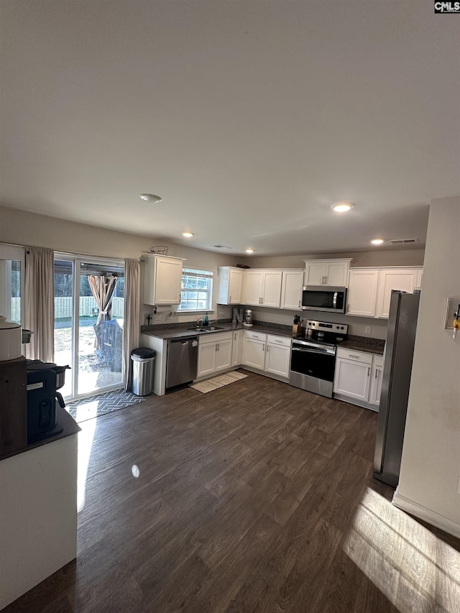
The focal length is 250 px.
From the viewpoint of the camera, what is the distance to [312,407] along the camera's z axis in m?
3.79

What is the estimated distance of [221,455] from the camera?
259 centimetres

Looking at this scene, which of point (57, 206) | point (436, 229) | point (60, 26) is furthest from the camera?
point (57, 206)

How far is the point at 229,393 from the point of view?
4.14 metres

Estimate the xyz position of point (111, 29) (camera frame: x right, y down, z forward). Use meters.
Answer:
(-0.37, -0.86, 0.77)

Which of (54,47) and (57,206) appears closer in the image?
(54,47)

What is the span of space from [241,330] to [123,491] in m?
3.57

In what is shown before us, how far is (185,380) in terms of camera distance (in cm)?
422

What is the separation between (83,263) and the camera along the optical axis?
3.50 metres

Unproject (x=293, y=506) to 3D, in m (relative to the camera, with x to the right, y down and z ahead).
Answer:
(0.52, 1.64, 2.04)

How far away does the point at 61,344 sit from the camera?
11.2 ft

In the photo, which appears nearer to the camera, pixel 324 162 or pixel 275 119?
pixel 275 119

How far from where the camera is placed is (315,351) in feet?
13.9

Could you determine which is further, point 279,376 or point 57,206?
point 279,376

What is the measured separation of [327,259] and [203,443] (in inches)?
140

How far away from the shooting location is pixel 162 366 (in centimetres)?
392

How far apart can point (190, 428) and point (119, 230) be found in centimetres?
295

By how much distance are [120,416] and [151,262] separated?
2314 millimetres

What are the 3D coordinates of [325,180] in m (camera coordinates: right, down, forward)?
(0.66, -0.87, 1.71)

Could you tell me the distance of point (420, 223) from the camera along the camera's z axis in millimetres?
2514

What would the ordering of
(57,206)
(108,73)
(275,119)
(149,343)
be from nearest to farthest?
(108,73) → (275,119) → (57,206) → (149,343)

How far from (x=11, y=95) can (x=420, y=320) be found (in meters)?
2.78

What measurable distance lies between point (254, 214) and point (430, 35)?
6.18ft
